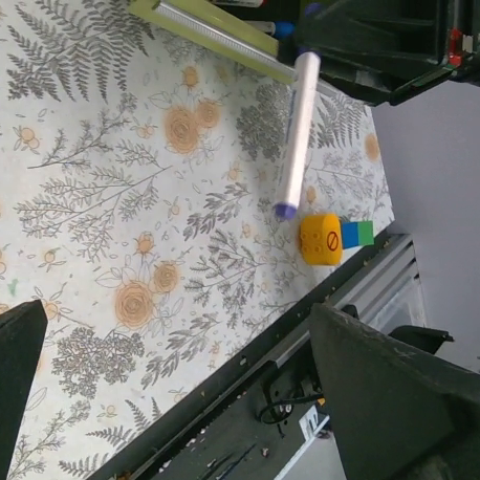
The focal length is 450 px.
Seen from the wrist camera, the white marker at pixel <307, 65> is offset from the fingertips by 7.1cm to the right.
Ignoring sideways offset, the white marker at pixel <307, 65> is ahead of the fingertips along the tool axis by 15.7cm.
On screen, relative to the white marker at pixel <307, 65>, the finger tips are lower.
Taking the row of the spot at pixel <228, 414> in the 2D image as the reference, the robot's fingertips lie above it.
